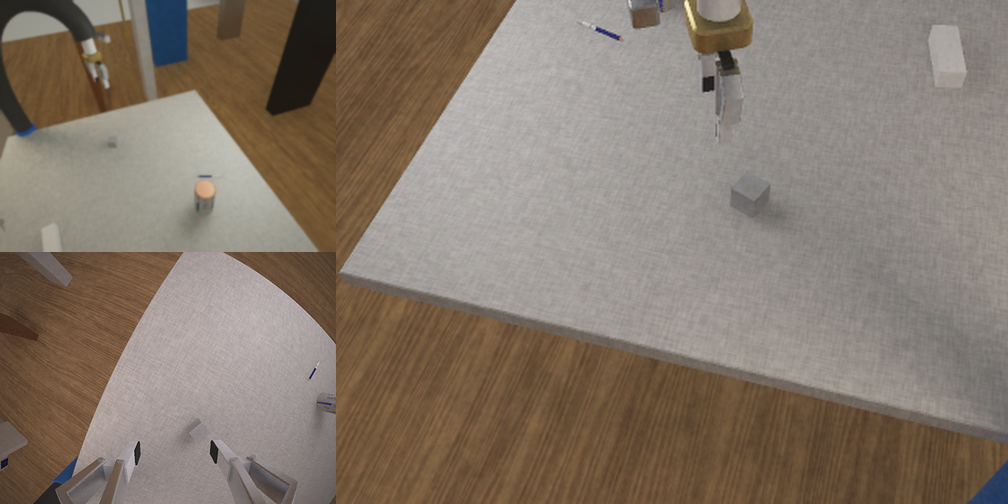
How far back from the lens is the pen at <314, 370>? Use m. Leave out the unit.
0.42

Estimate how far from the lens the cube at <198, 430> is. Use m. Leave out the unit.
0.38

Give the depth of the spot at <247, 292> relative to the camera. Use m. Leave out the unit.
0.41

